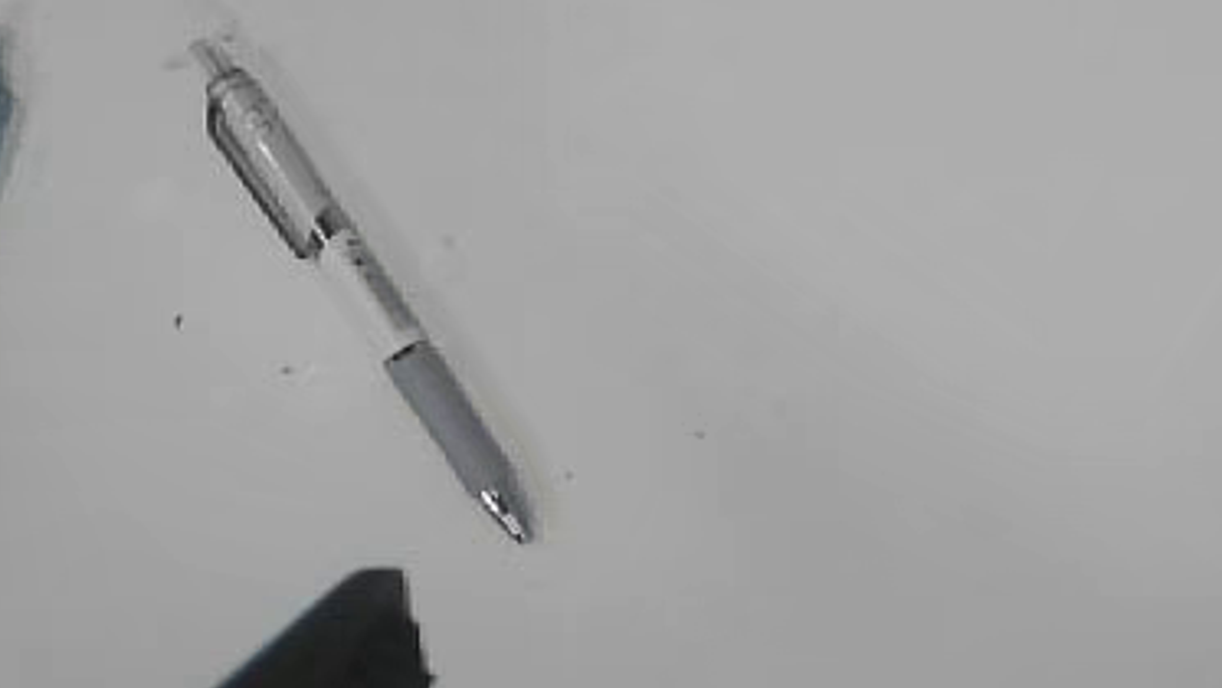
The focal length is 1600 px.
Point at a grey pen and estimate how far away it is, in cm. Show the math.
Position in the image: (244, 122)
Edges: (193, 47), (522, 541)
Apparent span = sqrt((522 - 193)^2 + (541 - 47)^2) = 594 px
Real span: about 15.0 cm
Distance = focal length * real span / apparent span = 1600 * 15.0 / 594 = 40.4 cm
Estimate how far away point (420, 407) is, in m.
0.39
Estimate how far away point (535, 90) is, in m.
0.41
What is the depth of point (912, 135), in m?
0.41
